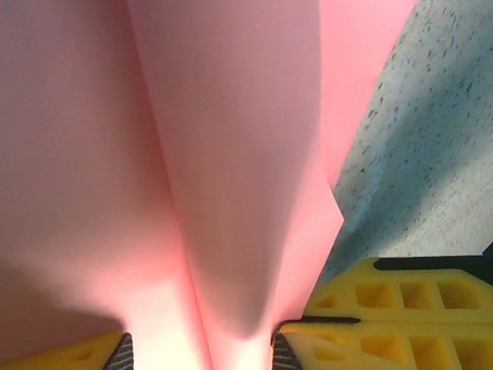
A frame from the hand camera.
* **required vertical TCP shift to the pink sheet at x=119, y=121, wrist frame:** up 0.05 metres
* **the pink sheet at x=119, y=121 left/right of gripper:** left
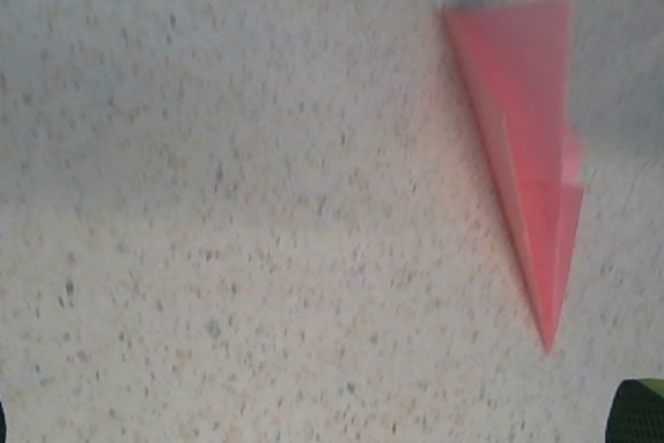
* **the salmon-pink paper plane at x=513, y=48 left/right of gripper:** right
